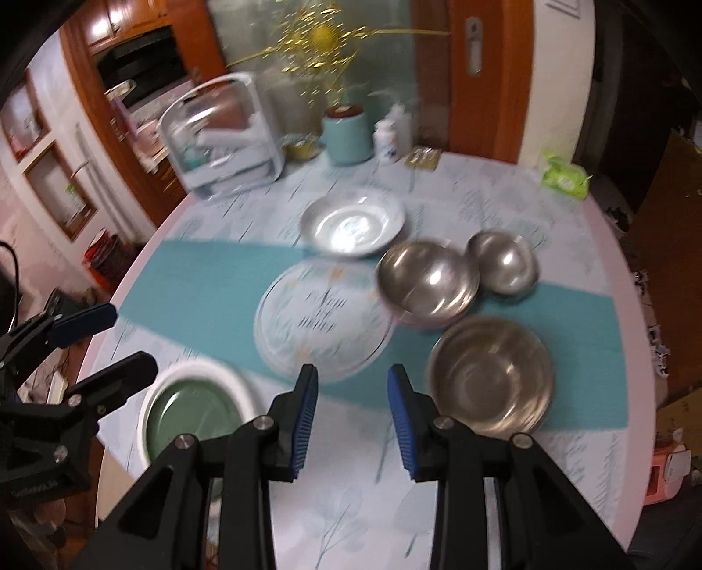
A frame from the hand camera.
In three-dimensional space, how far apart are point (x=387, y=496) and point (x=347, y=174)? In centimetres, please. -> 59.6
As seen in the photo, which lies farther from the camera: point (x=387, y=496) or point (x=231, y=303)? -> point (x=231, y=303)
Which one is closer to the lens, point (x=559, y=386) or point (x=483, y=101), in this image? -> point (x=559, y=386)
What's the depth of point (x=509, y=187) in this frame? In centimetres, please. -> 48.0
